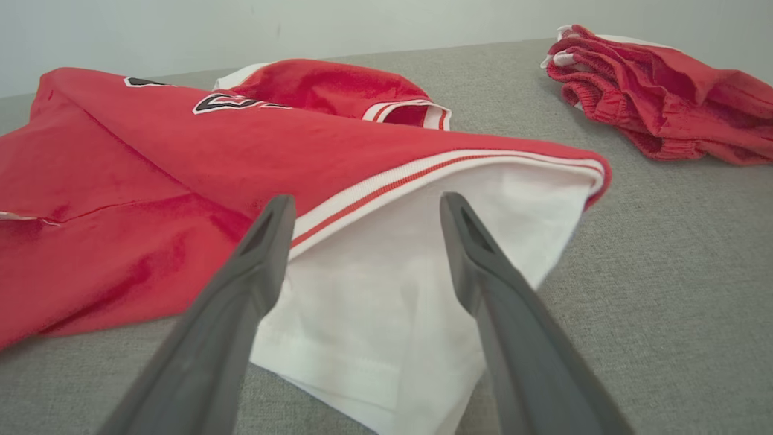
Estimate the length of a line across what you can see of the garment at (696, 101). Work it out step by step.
Actual span ≈ 6.0 cm
Edge pixels: (677, 159), (708, 66)
Span in the image = √((708 − 677)² + (159 − 66)²) = 98 px
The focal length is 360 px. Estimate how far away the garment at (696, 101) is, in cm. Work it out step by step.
Distance from the camera = focal length × actual span ÷ span in the image = 360 × 6.0 ÷ 98 = 22.0 cm
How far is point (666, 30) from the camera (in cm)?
60.7
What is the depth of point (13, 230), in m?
0.22
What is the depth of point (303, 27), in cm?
59.2
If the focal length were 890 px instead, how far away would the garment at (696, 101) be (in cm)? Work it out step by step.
Distance from the camera = focal length × actual span ÷ span in the image = 890 × 6.0 ÷ 98 = 54.5 cm
